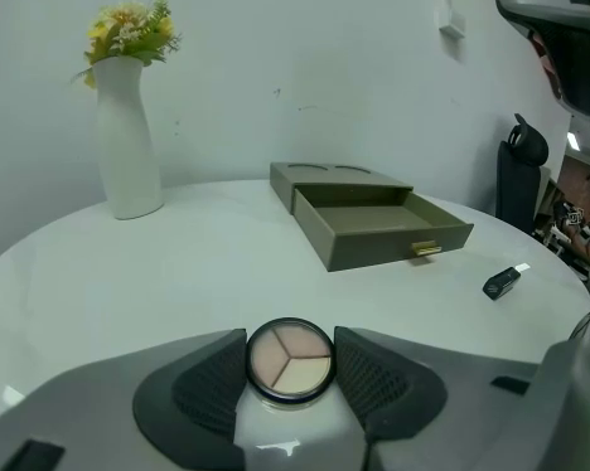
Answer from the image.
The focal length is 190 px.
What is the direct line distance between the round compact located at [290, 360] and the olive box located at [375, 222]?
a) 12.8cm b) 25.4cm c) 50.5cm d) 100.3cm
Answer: b)
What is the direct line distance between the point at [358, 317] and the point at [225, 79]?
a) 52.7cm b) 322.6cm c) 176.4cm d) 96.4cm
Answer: a)
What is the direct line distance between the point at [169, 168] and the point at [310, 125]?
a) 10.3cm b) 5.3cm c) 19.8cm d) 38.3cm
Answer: d)
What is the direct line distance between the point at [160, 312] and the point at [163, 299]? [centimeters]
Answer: 1.5cm.
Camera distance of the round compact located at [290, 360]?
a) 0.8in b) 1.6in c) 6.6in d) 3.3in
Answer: d)
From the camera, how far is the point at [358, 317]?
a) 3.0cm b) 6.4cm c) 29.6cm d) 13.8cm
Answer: d)
